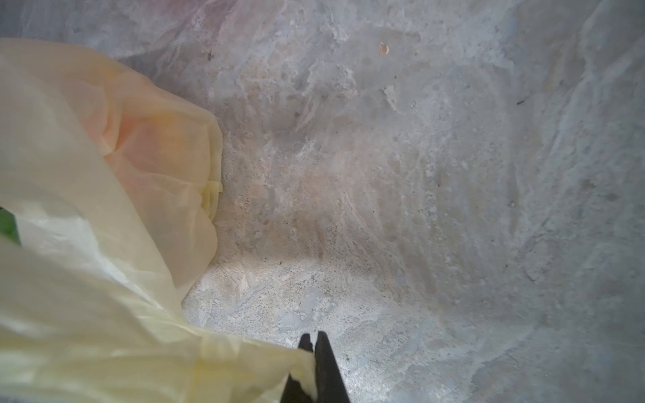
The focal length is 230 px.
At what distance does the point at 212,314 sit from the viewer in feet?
0.667

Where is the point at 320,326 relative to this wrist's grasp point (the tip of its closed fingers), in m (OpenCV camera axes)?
(0.006, 0.032, 0.083)

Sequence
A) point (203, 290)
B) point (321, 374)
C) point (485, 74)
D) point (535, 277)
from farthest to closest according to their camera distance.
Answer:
point (203, 290), point (485, 74), point (535, 277), point (321, 374)

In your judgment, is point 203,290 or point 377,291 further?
point 203,290

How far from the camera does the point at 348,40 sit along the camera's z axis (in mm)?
204

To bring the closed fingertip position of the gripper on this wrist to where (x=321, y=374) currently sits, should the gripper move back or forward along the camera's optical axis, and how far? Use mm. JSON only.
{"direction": "back", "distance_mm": 24}

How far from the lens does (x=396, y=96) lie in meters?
0.186

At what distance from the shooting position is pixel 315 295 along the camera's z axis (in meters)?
0.182

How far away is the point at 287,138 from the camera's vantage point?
20.7cm

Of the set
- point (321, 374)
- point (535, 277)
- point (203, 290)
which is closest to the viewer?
point (321, 374)

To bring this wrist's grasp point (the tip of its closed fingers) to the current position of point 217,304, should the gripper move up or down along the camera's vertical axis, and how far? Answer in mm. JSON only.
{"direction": "down", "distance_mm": 26}

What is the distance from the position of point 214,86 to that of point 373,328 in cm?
26.1

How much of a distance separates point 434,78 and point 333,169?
0.104m

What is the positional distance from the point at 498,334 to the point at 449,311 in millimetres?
30

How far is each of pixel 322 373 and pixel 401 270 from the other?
0.117 metres

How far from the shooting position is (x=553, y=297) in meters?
0.144

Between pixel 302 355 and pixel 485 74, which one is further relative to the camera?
pixel 485 74

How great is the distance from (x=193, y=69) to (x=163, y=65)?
44 mm

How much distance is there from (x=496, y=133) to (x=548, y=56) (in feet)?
0.203

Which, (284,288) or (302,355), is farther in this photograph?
(284,288)

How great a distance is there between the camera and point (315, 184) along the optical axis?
0.195m

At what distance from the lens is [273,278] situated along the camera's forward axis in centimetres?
19.3

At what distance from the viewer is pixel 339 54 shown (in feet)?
0.670

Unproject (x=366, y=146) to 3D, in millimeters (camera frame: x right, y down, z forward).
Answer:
(45, -51, 187)

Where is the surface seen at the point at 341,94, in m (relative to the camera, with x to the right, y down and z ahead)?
(0.026, -0.098, 0.199)

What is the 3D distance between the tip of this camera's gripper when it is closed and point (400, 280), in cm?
9.8

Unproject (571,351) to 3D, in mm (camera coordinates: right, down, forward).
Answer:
(159, 79, 138)
